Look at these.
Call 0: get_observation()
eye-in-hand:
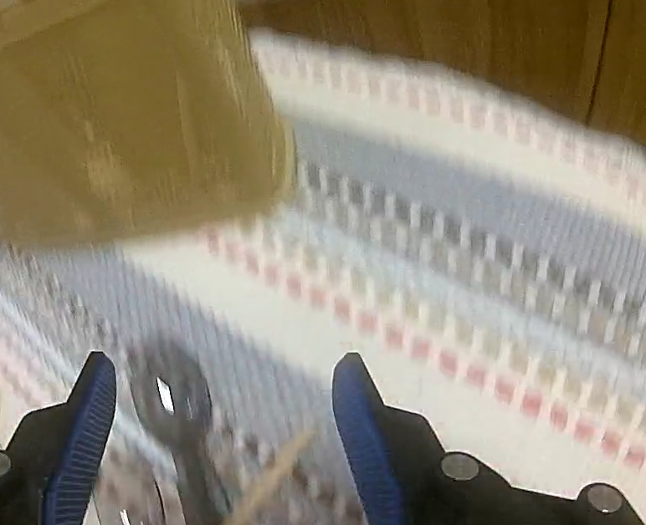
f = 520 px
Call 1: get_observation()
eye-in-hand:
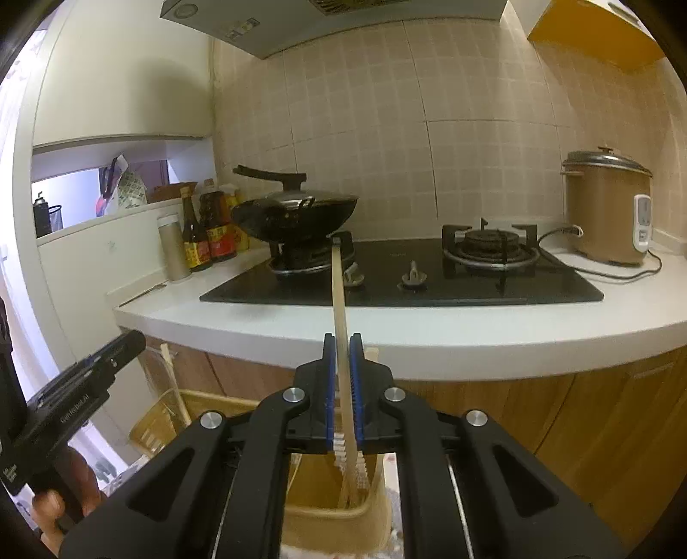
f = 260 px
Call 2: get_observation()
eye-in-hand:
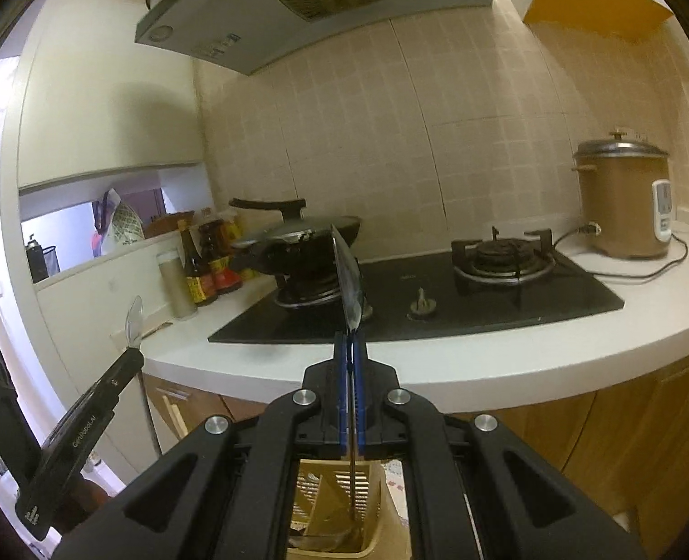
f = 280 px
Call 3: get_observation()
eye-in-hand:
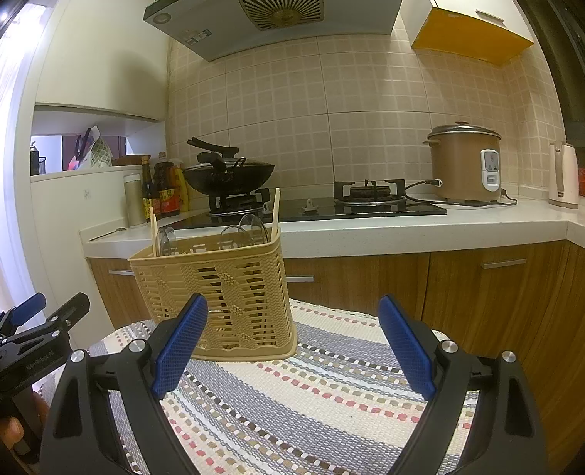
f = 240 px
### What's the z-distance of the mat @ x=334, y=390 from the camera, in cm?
20.1

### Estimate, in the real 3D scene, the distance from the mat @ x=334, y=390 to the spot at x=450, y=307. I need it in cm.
37.0

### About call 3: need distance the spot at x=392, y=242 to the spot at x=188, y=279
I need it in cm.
32.6

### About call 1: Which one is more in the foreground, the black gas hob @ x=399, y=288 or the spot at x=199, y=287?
black gas hob @ x=399, y=288

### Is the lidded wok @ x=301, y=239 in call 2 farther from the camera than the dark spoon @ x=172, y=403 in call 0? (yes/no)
Yes

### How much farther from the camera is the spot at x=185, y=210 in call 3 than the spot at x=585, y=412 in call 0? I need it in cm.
88.7

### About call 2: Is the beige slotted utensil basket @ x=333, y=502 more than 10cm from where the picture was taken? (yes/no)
Yes

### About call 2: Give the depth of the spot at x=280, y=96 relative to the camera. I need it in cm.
78.2

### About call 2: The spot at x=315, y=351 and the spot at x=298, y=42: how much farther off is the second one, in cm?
26.8

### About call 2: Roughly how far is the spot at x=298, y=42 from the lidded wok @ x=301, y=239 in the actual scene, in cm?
73.4

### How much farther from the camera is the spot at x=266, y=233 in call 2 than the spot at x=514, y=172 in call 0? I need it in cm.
28.5

